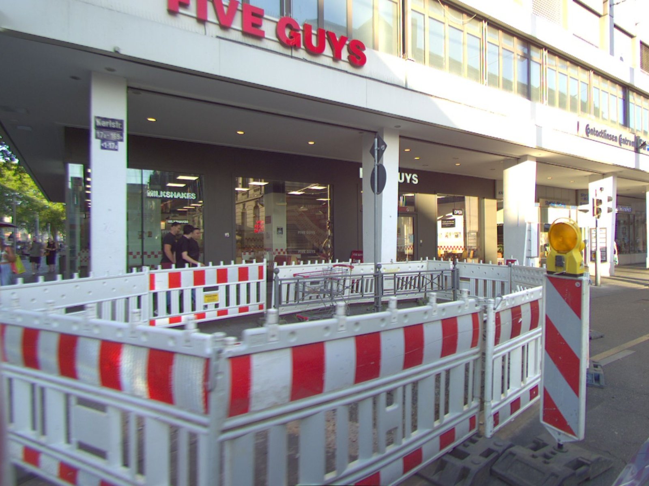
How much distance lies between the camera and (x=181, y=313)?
872 cm

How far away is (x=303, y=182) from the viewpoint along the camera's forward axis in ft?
41.3

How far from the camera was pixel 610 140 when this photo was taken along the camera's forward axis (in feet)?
45.0

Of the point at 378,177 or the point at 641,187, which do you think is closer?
the point at 378,177

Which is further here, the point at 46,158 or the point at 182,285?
the point at 46,158

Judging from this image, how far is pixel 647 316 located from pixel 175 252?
30.7ft

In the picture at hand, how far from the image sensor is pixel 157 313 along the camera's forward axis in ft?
26.7

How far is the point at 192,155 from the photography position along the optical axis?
1083 centimetres

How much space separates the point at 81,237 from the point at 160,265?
819 inches

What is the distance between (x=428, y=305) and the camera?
362 inches

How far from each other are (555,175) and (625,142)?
10.6ft

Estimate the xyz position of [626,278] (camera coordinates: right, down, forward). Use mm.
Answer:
(11064, 1263, 14341)

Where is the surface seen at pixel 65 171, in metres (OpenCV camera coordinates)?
(-5.88, -1.57, 9.35)

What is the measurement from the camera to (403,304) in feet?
31.0

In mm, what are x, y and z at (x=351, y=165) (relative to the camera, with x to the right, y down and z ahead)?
(933, -2537, 13514)

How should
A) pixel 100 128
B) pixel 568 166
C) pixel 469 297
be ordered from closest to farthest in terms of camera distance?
pixel 100 128 < pixel 469 297 < pixel 568 166

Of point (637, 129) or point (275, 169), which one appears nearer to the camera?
point (275, 169)

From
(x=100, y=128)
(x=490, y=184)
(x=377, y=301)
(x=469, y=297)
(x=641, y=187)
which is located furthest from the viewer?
(x=641, y=187)

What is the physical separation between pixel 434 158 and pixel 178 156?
26.1 feet

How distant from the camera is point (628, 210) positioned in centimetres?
2417

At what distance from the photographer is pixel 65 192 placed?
9319 mm

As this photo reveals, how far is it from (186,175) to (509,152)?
9680 mm

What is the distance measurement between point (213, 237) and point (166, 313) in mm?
2899
